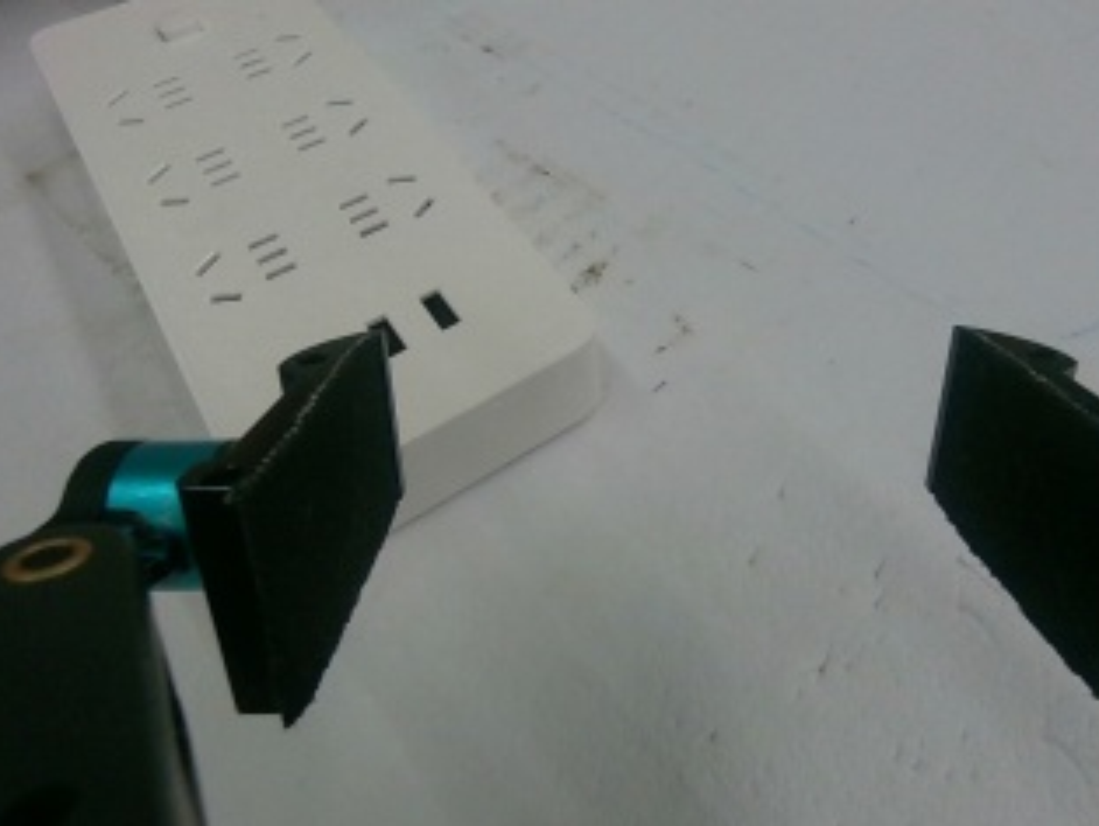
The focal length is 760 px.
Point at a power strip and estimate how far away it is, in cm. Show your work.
Location: (313, 229)
Opposite edges: (155, 310), (455, 160)
Size in the image = sqrt((455 - 155)**2 + (310 - 160)**2) = 335 px
Actual size ~ 8.4 cm
Depth = focal length * actual size / size in the image = 760 * 8.4 / 335 = 19.1 cm
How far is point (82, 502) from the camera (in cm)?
7.9
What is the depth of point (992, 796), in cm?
14.7
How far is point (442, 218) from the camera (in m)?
0.20
